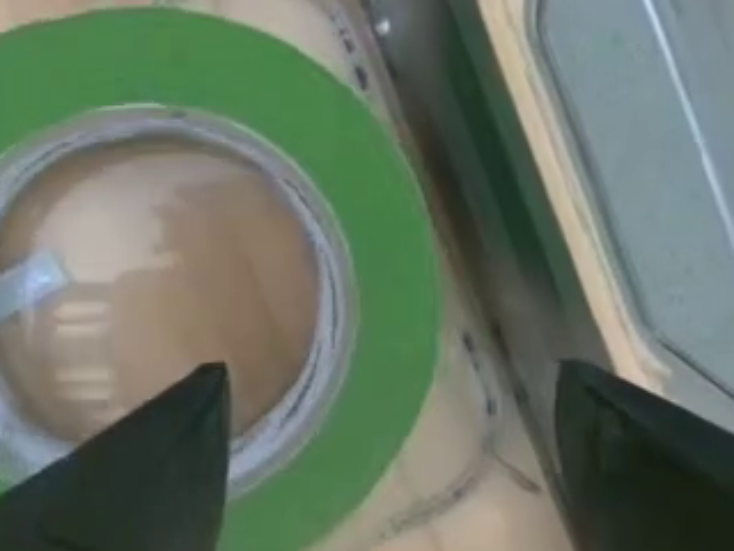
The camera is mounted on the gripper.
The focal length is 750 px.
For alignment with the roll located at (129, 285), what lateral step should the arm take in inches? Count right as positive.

-2.3

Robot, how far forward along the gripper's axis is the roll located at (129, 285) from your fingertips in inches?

2.7

